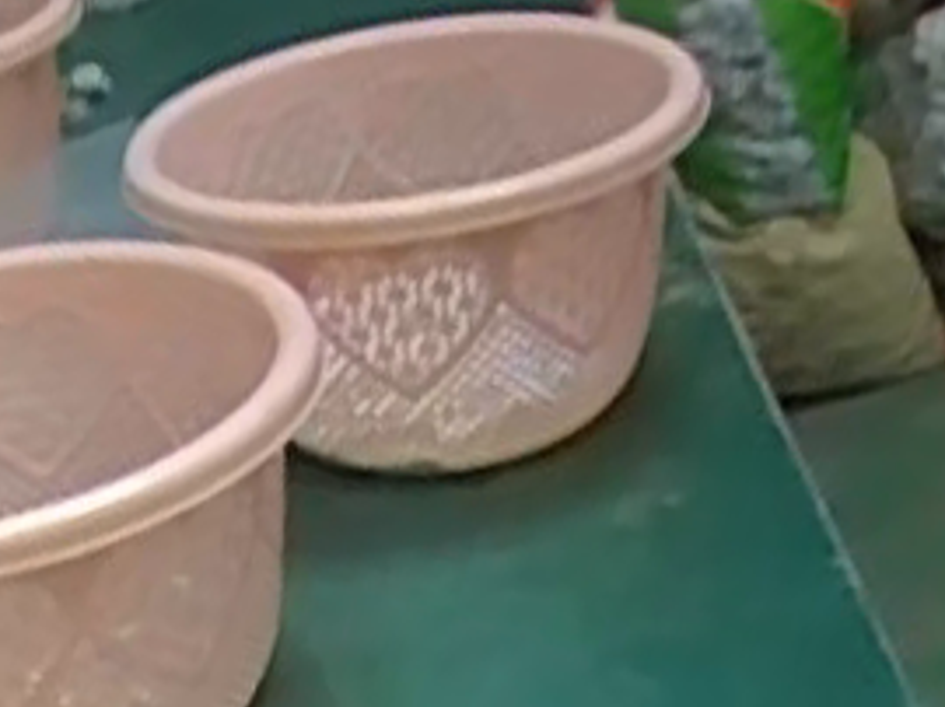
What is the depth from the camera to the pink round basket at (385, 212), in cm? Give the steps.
Edges: (132, 133), (699, 133)
Actual size across the view ≈ 15.3 cm
Apparent size = 699 - 132 = 567 px
Focal length ≈ 2200 px
Depth = focal length × actual size / apparent size = 2200 × 15.3 / 567 = 59.4 cm
